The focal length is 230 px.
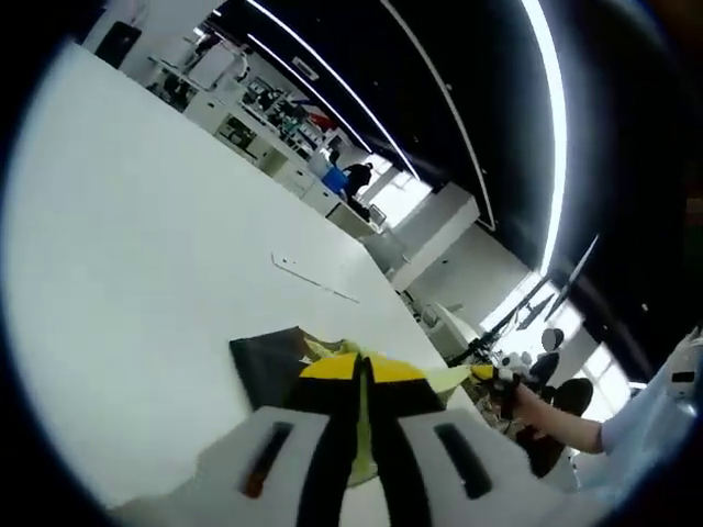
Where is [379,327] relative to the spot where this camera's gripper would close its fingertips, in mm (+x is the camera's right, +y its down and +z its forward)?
(52, 139, 485)

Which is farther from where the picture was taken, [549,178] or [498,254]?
[498,254]

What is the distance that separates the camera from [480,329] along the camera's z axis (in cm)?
409.3

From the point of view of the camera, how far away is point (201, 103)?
121.8cm

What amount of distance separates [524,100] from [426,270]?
4.19 meters

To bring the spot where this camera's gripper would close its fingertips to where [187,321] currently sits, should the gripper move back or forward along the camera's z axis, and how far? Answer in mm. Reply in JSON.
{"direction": "forward", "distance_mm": 65}

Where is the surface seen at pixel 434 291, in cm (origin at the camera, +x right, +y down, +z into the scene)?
(162.7, 74.6, 493.5)

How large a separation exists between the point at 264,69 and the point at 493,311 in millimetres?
8091

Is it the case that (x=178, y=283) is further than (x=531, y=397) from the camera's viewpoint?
No

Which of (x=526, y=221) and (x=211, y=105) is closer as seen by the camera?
(x=211, y=105)

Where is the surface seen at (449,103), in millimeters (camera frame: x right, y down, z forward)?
(1107, -1927, 2268)

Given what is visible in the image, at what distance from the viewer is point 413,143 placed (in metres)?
4.45

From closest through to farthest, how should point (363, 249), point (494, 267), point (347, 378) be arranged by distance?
point (347, 378) → point (363, 249) → point (494, 267)

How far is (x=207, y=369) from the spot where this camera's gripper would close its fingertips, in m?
0.17

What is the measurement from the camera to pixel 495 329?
0.96 metres

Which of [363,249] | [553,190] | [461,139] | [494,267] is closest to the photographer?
[363,249]

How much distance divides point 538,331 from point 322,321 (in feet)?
15.55

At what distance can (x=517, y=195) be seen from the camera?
2969 millimetres

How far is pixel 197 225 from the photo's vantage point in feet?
1.02

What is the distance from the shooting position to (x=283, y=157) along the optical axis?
2.07 m

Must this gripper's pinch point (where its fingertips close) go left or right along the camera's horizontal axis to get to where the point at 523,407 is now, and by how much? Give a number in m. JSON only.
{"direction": "right", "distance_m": 0.343}

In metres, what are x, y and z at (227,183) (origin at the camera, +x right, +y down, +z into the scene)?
(-0.349, -0.194, 0.512)

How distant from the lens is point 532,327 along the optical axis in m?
3.42

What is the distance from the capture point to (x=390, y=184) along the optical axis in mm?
5853

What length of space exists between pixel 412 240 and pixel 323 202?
8.029ft

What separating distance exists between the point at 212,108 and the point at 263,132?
72.1cm

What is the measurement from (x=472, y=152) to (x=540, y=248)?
219.0cm
